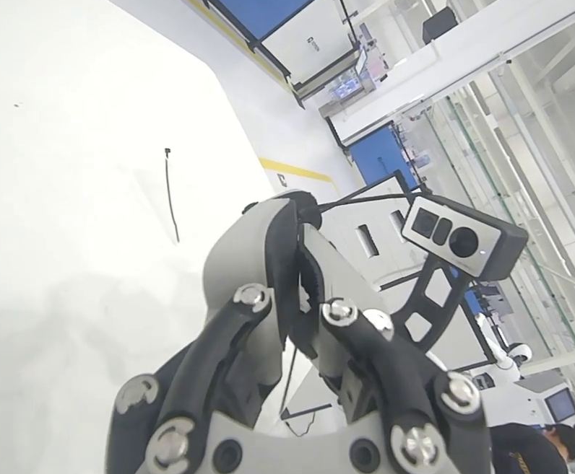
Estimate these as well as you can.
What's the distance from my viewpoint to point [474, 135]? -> 3971 mm
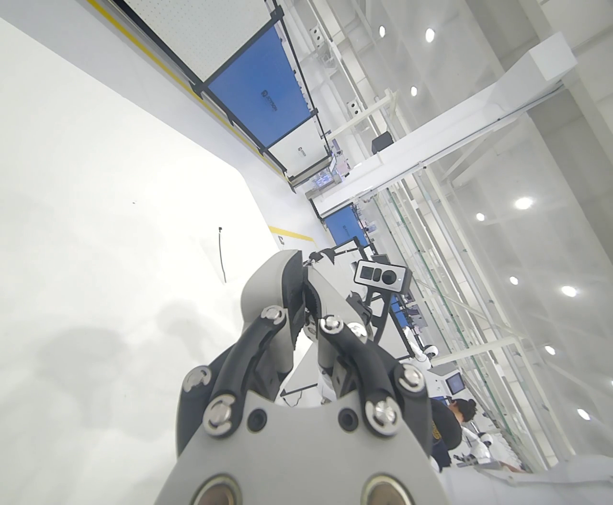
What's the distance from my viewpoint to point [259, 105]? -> 1945 mm
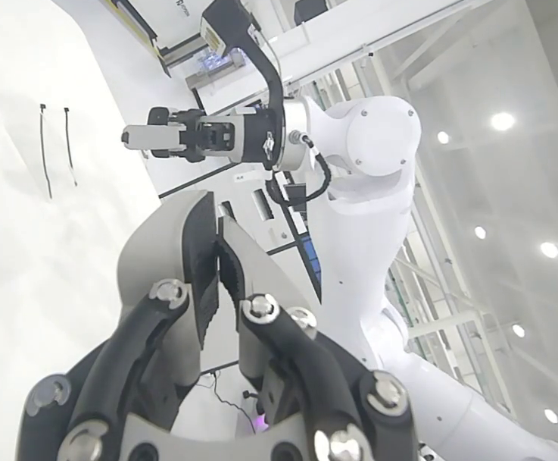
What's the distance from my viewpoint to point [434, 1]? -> 2711 mm
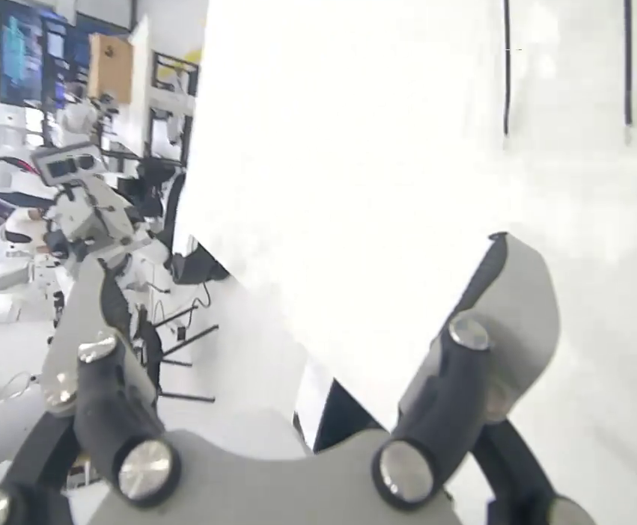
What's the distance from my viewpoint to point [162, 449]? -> 66 mm
